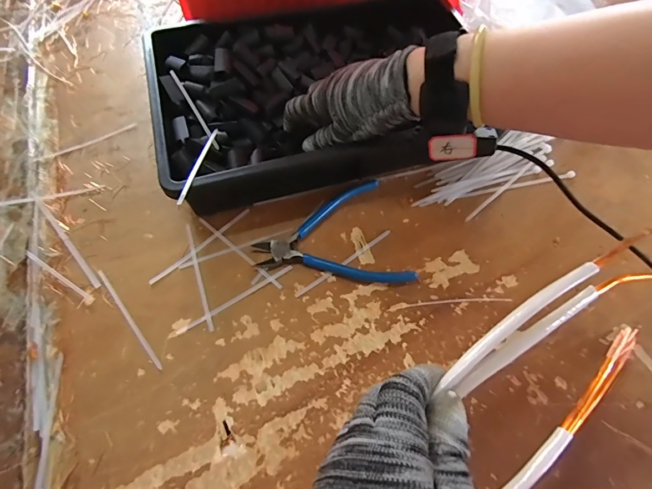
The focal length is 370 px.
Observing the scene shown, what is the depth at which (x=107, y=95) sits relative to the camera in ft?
1.535

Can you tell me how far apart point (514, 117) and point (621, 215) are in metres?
0.217

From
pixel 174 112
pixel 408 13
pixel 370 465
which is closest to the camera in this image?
pixel 370 465

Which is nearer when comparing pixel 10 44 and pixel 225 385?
pixel 225 385

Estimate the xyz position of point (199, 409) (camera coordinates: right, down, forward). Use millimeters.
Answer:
(-99, 129, 291)

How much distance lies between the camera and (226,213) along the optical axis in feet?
1.240

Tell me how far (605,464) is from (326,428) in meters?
0.208

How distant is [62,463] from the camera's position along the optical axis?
0.271 metres

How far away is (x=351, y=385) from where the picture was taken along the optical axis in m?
0.302

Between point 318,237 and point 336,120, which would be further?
point 318,237

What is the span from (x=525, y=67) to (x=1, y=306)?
0.450 m

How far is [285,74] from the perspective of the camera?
0.423 m

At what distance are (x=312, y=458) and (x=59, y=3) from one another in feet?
2.291

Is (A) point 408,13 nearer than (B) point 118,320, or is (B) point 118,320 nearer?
(B) point 118,320

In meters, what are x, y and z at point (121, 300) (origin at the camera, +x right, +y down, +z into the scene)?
(-0.183, 0.050, 0.333)

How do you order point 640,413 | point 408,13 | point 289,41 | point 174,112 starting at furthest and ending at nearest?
point 408,13 → point 289,41 → point 174,112 → point 640,413

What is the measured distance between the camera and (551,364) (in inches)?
12.35

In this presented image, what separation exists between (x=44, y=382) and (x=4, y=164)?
0.820 ft

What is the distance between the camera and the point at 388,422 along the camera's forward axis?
6.84 inches

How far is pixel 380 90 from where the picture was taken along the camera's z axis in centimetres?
30.0

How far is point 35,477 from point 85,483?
0.035 meters

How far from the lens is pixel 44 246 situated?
1.160 ft

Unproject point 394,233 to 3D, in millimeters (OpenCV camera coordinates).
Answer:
(69, -11, 373)
